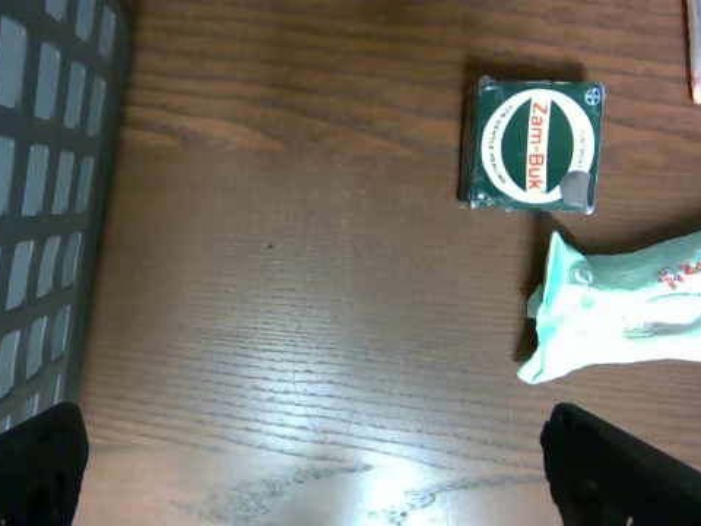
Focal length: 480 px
How far left/right must the TCP travel to sit in line with the green Zam-Buk tin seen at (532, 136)?

4.3 inches to the right

What lateral offset do the fingertips have to make up to be aligned with the wipes pack?

6.7 inches to the right

Advance the TCP 11 inches along its approach direction: would it remain short of the green Zam-Buk tin? (Y/N)

N

